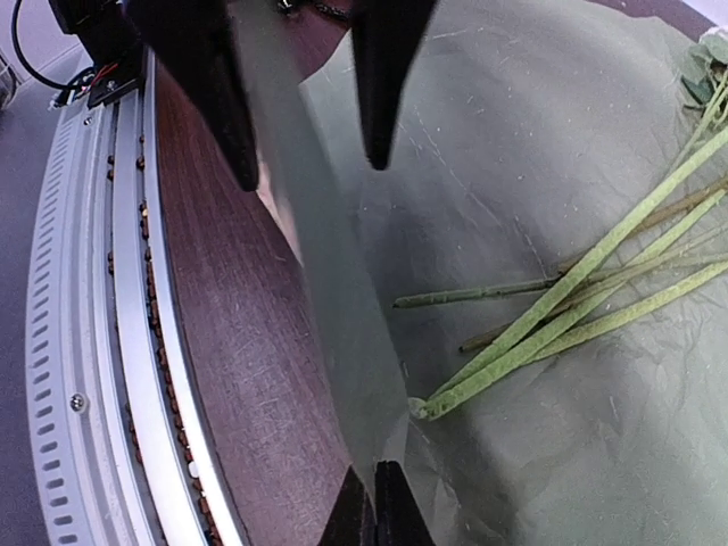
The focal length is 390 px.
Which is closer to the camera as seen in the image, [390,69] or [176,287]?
[390,69]

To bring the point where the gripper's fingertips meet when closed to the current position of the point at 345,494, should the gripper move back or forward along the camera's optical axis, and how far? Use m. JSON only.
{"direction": "back", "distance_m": 0.018}

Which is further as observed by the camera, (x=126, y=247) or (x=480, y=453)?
(x=126, y=247)

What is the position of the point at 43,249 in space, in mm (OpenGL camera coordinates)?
(-249, 16, -222)

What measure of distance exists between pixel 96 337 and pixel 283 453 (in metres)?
0.14

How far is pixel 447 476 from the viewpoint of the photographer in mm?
138

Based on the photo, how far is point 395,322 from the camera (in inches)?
6.74

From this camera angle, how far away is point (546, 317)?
0.520 feet

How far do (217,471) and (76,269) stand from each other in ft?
0.56

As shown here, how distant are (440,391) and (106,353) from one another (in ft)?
0.59

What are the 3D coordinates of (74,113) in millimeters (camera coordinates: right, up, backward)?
(-321, 171, -310)

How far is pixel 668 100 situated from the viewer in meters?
0.21

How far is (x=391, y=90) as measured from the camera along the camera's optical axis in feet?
0.36

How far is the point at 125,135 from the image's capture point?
27.2 centimetres

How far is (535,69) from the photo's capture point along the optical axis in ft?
0.81

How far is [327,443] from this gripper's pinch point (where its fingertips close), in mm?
65

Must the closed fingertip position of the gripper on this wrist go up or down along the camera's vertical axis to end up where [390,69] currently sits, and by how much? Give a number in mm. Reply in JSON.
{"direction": "up", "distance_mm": 114}

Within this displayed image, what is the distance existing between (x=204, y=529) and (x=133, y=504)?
4.0cm

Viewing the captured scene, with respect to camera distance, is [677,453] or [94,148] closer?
[677,453]

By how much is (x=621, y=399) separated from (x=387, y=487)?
0.416 ft

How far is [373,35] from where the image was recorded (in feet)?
0.31

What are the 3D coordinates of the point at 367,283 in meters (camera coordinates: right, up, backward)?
(-0.001, -0.006, -0.181)

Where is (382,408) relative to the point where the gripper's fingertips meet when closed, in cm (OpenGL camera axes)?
(0.4, -0.3, -6.1)

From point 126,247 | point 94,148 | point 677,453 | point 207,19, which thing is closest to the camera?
point 207,19

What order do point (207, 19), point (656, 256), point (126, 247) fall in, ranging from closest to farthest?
point (207, 19), point (656, 256), point (126, 247)

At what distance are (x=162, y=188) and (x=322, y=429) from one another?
0.19 m

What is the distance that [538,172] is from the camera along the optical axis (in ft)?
0.67
